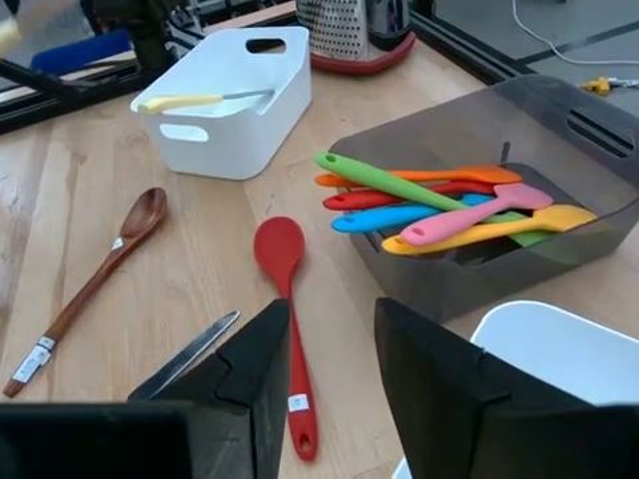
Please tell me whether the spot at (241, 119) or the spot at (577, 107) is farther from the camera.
The spot at (241, 119) is the farther one.
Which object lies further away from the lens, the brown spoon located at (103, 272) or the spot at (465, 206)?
Probably the brown spoon located at (103, 272).
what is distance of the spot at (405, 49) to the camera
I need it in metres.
The spot at (405, 49) sits about 0.571m away.
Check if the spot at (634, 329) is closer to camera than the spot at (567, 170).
Yes
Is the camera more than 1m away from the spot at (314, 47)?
No
